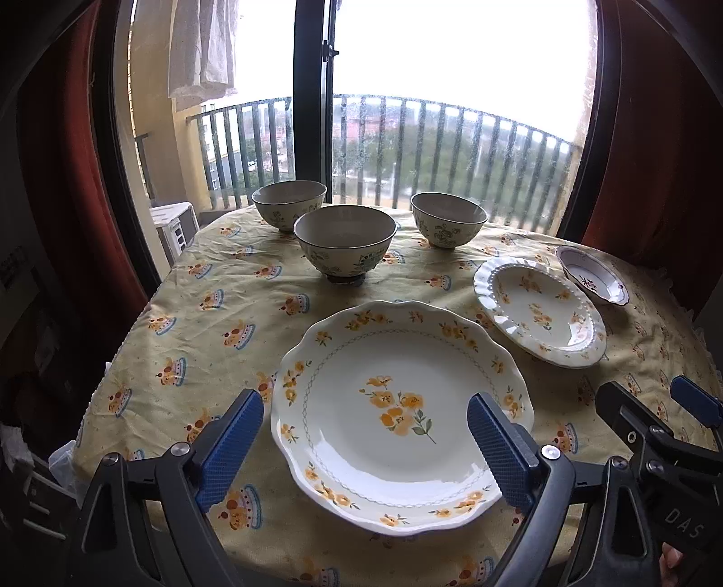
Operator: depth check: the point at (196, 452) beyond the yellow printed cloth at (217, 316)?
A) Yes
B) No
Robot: B) No
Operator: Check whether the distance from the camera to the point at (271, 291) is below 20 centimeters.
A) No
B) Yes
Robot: A) No
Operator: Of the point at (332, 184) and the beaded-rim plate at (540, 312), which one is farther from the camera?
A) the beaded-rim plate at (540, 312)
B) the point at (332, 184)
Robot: B) the point at (332, 184)
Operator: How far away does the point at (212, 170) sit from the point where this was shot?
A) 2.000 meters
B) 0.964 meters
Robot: A) 2.000 meters
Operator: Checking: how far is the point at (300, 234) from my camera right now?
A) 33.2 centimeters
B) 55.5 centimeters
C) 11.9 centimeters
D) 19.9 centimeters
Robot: A) 33.2 centimeters
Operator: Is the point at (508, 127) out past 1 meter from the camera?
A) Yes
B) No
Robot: B) No
